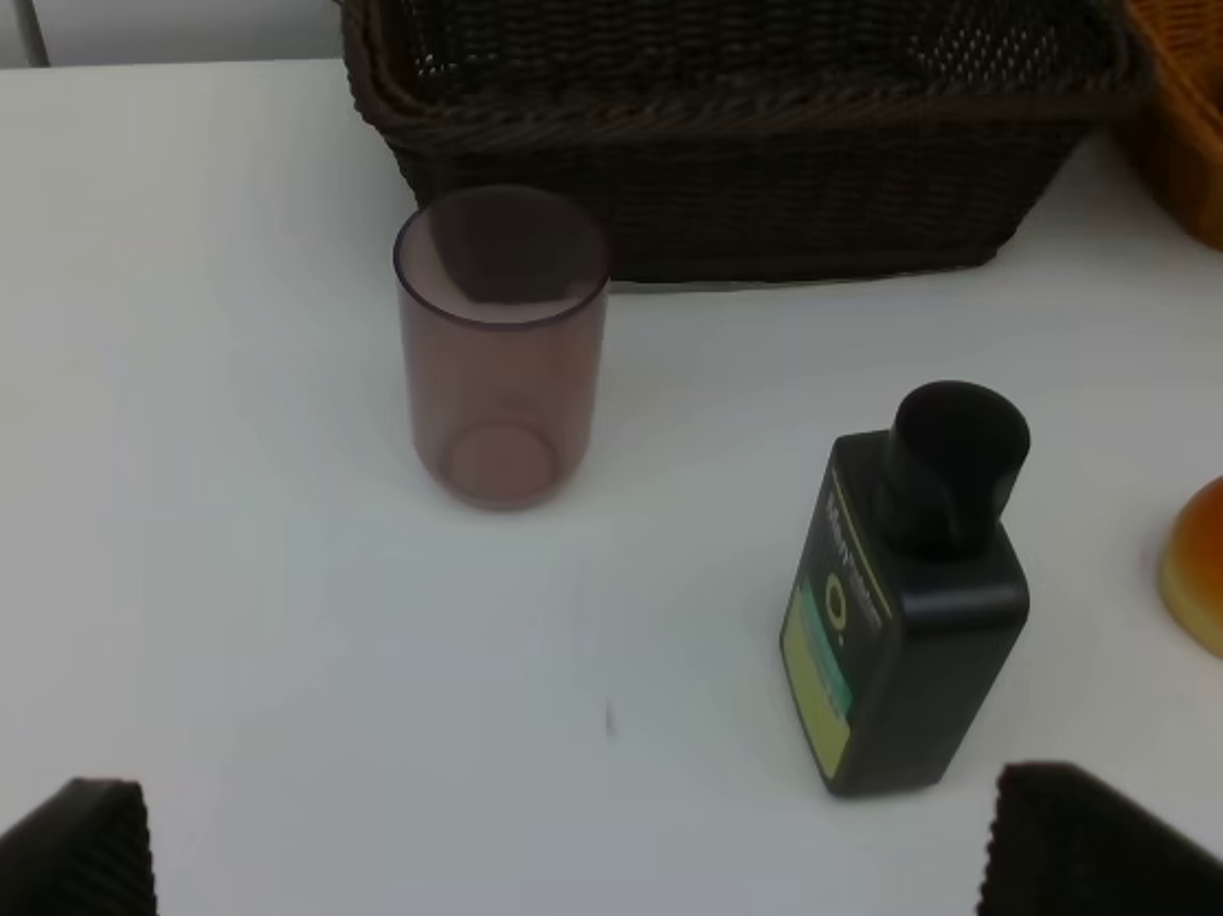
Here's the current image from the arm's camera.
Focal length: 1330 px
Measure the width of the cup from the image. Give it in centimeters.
6.3 cm.
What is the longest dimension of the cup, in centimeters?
11.1 cm.
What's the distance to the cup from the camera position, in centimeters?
40.3 cm.
